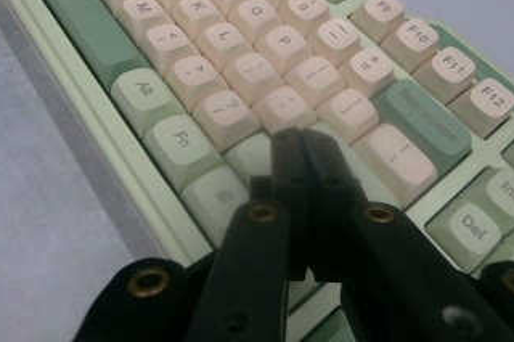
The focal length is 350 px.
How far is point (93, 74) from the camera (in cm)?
12.7
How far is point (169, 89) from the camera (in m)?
0.125
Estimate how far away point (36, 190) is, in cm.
12.2
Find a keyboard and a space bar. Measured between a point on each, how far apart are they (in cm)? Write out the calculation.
Keyboard: at (206, 52), depth ≈ 13.3 cm
Space bar: at (106, 48), depth ≈ 12.4 cm
Offset across the image ≈ 3.4 cm
Depth offset = 13.3 - 12.4 = 0.9 cm
Distance = sqrt(offset across the image^2 + depth offset^2) = sqrt(3.4^2 + 0.9^2) = 3.5 cm
